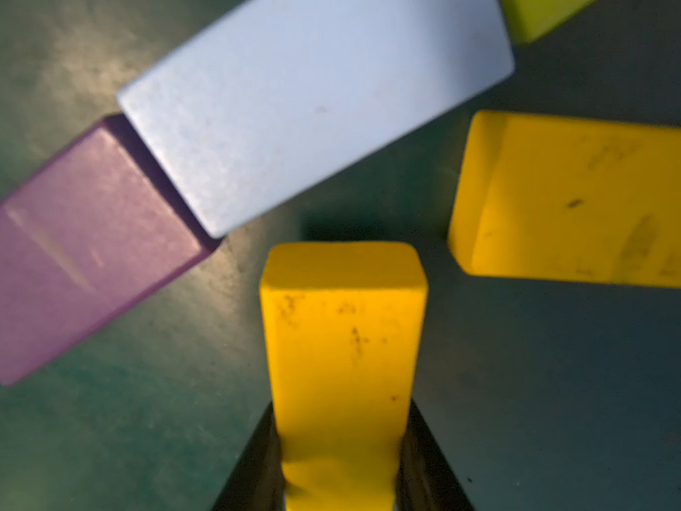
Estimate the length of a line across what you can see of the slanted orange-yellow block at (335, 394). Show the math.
Physical span ≈ 2.9 cm
Endpoints: (273, 394), (410, 394)
Apparent span = 410 − 273 = 137 px
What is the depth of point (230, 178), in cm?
6.1
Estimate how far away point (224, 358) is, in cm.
9.2
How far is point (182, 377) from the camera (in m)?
0.093
